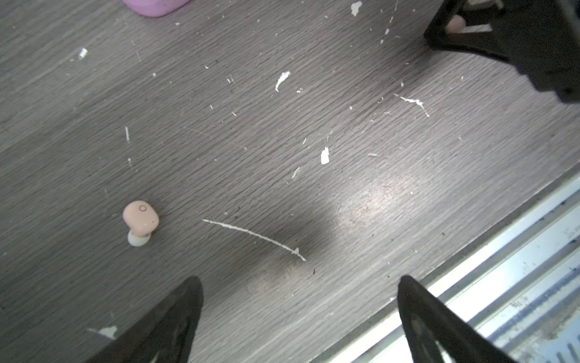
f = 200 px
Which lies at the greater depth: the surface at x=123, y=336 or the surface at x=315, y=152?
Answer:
The surface at x=315, y=152.
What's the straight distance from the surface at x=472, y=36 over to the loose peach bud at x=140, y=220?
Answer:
Around 236 millimeters.
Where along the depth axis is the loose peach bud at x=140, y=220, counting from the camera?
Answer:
Around 129 millimeters.
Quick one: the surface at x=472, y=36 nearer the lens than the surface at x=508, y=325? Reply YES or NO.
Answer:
YES.
